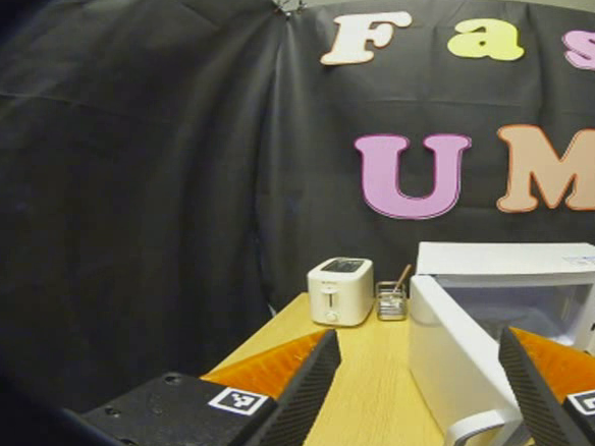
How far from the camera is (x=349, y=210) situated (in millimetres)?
898

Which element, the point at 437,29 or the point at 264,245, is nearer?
the point at 437,29

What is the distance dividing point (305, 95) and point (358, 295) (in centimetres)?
65.0

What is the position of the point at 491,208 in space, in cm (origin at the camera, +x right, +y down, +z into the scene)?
(48.9, -4.3, 71.8)

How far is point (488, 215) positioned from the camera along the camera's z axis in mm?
725

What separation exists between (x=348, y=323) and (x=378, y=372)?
0.175 metres

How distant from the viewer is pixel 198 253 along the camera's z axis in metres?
0.835

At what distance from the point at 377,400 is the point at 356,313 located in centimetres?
26.2

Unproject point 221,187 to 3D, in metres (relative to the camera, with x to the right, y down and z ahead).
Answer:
(-0.216, -0.105, 0.889)

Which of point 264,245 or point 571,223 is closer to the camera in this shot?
point 571,223

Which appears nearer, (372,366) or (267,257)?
(372,366)

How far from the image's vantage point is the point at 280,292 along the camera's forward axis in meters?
1.023

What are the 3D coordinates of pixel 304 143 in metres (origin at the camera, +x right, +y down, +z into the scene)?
(0.009, -0.257, 0.916)

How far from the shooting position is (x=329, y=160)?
2.965 feet

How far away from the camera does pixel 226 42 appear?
0.791 m

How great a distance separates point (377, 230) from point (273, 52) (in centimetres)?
73.2

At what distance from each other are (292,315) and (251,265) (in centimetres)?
26.1

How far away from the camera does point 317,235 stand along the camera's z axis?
0.948m

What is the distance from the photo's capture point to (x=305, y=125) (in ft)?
2.977

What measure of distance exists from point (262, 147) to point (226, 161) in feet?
0.436

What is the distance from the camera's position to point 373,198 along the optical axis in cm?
86.3
